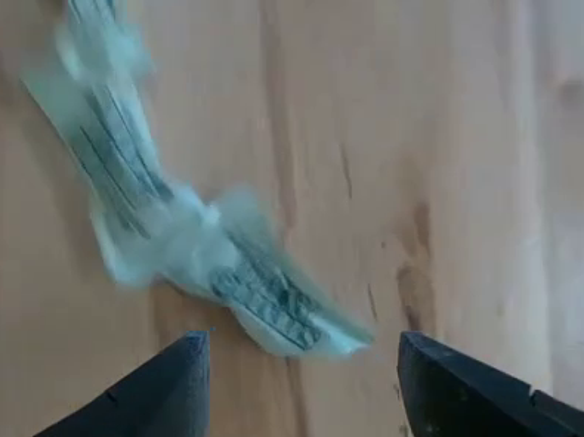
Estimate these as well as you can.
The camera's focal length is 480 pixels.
Operator: Exercise: find the lateral displacement from the fingertips to the green-and-white packet @ (170, 236). Use centimeters.
Robot: left 3.5 cm
Operator: How far should the fingers shift up or down, in the wrist frame, to be in line with the green-and-white packet @ (170, 236)? Use centimeters.
Robot: up 1.8 cm
Operator: Along the gripper's forward direction, how far do the fingertips have left to the green-and-white packet @ (170, 236)? Use centimeters.
Robot: roughly 2.6 cm
